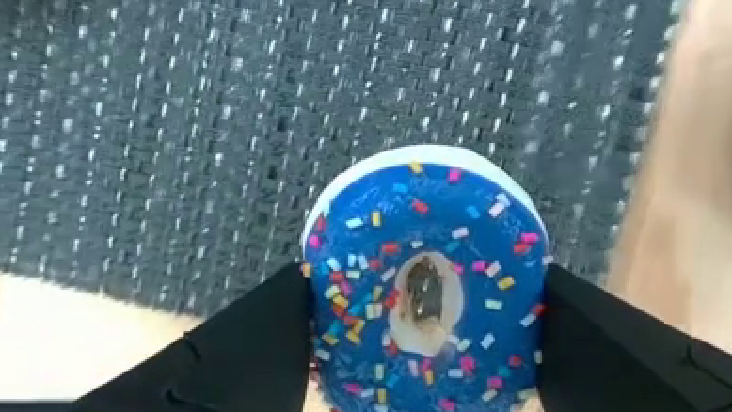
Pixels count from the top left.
Taking depth into account, point column 712, row 380 and point column 552, row 134 are 7.2 cm apart.
The distance from the camera to point column 63, row 79 is 13.4 cm.
Between point column 234, row 172 and point column 397, row 356, the one closer to the camera is point column 397, row 356.
Point column 712, row 380 lies at roughly 6.3 cm from the camera.
